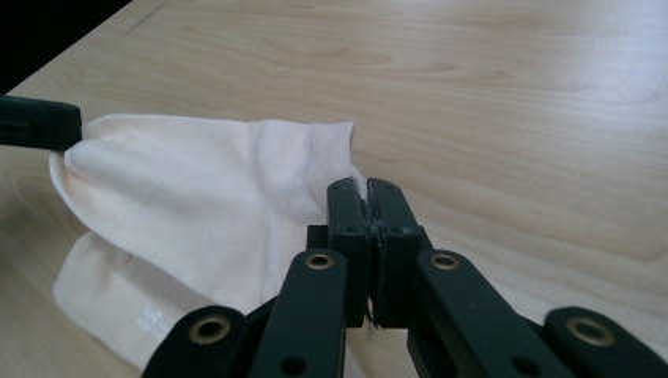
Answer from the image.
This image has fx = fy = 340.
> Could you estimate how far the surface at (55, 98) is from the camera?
The distance from the camera to the surface at (55, 98) comes out to 0.364 m.
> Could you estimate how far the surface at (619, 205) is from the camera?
The distance from the camera to the surface at (619, 205) comes out to 0.165 m.
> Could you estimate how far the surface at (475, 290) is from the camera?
The distance from the camera to the surface at (475, 290) comes out to 0.063 m.
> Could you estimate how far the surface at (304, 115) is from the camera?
The distance from the camera to the surface at (304, 115) comes out to 0.254 m.
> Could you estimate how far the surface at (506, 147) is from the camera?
The distance from the camera to the surface at (506, 147) comes out to 0.198 m.
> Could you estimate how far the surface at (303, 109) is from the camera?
The distance from the camera to the surface at (303, 109) comes out to 0.259 m.
